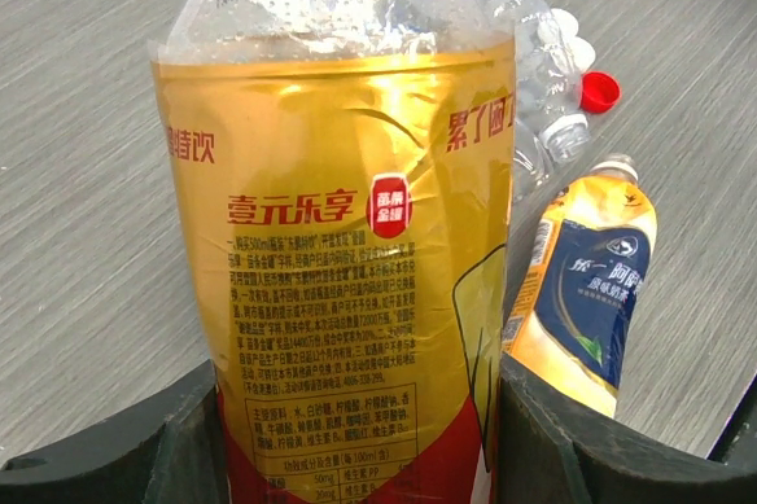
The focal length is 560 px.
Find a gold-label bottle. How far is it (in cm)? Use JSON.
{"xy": [342, 305], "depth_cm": 8.7}
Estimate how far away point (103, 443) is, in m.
0.083
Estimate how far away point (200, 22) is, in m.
0.081
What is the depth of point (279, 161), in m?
0.078
